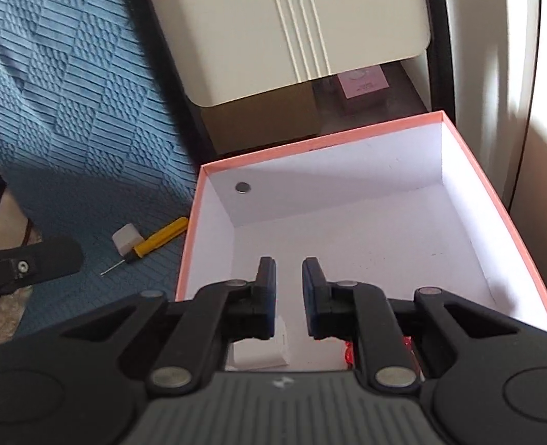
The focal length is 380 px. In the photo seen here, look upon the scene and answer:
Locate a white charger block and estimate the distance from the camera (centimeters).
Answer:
(260, 354), 36.8 centimeters

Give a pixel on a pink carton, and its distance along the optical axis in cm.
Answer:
(363, 83), 118.5 cm

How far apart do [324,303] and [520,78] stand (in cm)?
46.7

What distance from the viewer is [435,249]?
422 millimetres

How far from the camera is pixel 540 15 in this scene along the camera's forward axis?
0.308 meters

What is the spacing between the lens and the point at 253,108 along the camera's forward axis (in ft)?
3.490

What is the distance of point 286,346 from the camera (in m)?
0.386

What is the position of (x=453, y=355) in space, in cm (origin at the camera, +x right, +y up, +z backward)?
(3.3, -2.6, -6.3)

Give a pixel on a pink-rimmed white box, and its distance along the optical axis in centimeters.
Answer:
[331, 141], 43.5 centimeters

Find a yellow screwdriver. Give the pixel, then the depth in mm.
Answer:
(159, 236), 547 mm

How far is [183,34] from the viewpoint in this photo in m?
0.374

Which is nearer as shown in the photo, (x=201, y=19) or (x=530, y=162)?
(x=201, y=19)

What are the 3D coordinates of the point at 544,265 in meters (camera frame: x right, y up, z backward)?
(0.396, -0.078, -0.460)

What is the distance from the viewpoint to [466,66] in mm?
578

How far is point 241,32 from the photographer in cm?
37.5

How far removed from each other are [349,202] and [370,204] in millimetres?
28

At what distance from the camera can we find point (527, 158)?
0.451 meters

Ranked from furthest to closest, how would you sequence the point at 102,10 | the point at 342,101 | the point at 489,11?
the point at 342,101
the point at 489,11
the point at 102,10

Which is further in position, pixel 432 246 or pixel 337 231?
pixel 337 231

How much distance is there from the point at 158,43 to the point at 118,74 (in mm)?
70

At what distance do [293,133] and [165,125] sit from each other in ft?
2.542
